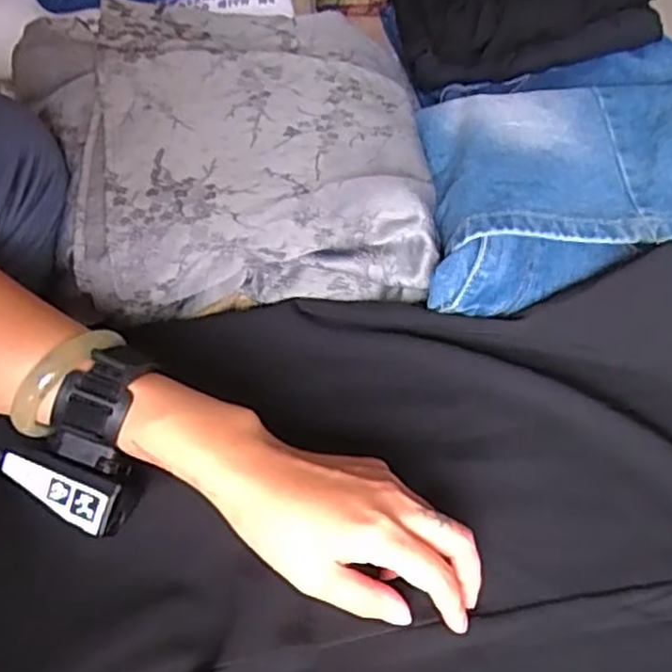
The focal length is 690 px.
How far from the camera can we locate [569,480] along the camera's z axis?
41.5cm

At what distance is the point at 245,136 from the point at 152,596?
0.949 feet

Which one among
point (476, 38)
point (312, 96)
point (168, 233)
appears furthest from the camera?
point (476, 38)

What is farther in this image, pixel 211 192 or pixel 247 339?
pixel 247 339

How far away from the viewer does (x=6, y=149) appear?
0.445m

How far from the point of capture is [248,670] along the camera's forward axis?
356 millimetres

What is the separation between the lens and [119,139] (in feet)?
1.532

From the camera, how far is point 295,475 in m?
0.360

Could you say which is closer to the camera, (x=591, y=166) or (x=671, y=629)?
(x=671, y=629)

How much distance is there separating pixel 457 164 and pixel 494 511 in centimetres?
25.1

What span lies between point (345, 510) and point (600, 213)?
289 millimetres

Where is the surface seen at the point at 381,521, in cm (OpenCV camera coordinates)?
(2.3, 9.1, 33.8)

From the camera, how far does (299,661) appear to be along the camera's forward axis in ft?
1.196

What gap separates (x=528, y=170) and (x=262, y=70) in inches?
7.94

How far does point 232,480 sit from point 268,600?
7.5cm

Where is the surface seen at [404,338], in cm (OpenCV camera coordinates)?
(4.9, 0.1, 48.2)

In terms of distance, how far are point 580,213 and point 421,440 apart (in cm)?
19.8

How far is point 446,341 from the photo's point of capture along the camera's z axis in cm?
48.0

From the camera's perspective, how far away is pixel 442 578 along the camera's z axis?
0.346 m

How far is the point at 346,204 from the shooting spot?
0.452 meters

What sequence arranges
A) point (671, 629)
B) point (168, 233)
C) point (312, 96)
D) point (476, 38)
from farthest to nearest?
1. point (476, 38)
2. point (312, 96)
3. point (168, 233)
4. point (671, 629)

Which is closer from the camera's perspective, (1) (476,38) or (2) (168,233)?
(2) (168,233)

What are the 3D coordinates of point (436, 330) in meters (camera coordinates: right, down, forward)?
(0.071, -0.004, 0.480)
